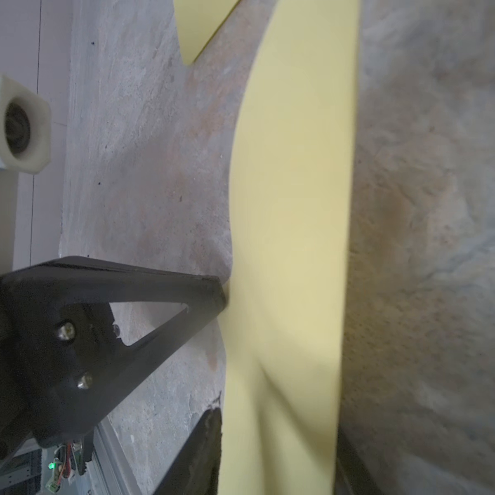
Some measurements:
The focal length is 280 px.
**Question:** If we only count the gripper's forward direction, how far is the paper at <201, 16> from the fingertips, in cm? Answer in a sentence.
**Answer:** The forward offset of the paper at <201, 16> from the gripper's fingertips along the gripper's axis is 13.0 centimeters.

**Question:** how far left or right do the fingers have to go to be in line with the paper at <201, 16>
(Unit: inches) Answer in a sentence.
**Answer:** The left/right gap between the gripper fingers and the paper at <201, 16> measures 1.4 inches to the left.

